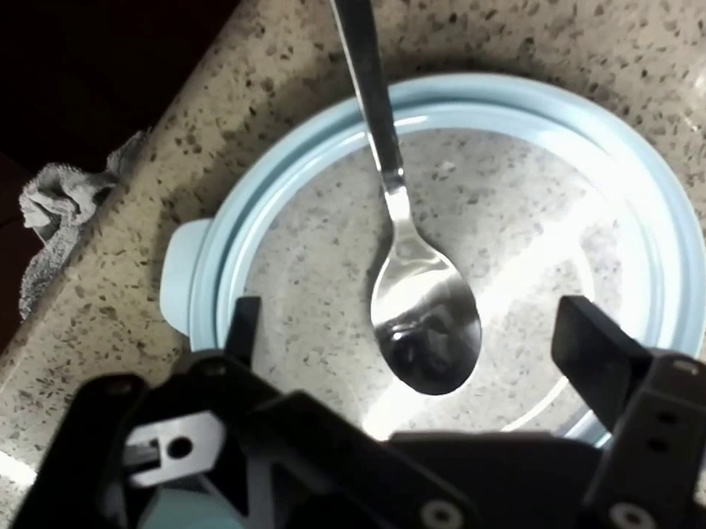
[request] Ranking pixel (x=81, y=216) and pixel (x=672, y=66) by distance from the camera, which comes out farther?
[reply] pixel (x=81, y=216)
